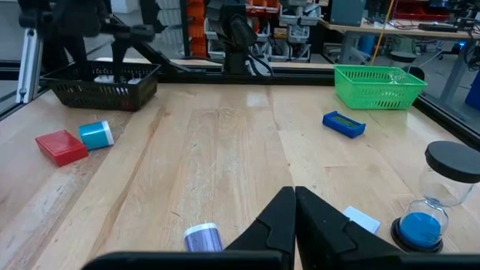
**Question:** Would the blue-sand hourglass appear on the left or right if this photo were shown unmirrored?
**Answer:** right

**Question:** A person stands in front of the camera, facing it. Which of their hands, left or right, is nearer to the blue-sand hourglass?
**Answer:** left

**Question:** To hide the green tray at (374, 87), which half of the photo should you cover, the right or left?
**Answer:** right

